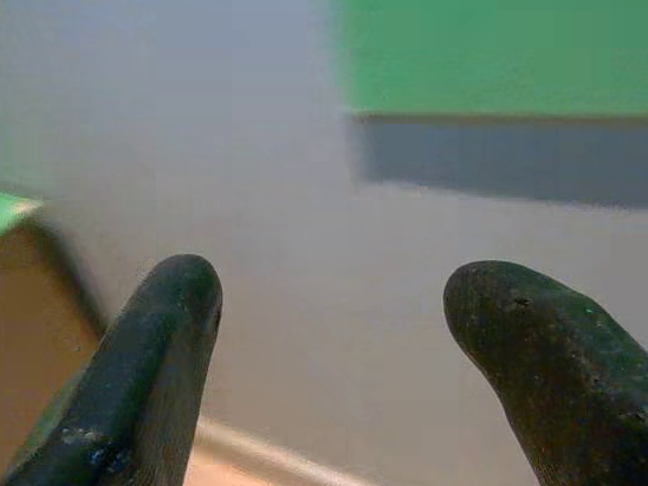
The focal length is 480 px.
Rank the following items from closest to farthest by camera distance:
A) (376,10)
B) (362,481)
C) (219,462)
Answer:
(376,10)
(362,481)
(219,462)

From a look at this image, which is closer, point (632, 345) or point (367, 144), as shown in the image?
point (632, 345)

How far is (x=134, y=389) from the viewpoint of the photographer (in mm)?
58

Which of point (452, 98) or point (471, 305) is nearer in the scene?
point (471, 305)

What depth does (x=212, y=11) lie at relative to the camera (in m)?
0.300

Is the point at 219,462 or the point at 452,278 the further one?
the point at 219,462

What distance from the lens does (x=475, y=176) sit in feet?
0.920

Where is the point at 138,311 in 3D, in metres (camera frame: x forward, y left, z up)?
(0.072, 0.029, -0.011)

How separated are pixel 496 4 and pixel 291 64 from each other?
12.2 cm

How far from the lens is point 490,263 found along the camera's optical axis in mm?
95

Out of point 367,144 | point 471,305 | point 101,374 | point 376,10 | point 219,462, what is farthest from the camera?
point 219,462

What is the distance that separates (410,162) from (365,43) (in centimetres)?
7.6

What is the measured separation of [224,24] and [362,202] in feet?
0.477

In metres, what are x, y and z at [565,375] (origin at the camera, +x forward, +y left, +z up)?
(0.067, -0.034, -0.019)

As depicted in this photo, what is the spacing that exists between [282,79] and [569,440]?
0.276 metres

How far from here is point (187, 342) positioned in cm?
7.3

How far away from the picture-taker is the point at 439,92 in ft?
0.827

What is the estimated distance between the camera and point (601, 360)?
2.52 inches

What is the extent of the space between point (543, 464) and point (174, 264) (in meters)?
0.072

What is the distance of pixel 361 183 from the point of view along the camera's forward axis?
0.321 metres

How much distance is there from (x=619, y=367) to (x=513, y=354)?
0.061 ft

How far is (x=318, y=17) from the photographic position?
264 millimetres

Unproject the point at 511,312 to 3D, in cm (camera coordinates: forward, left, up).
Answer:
(8.0, -3.1, -1.2)
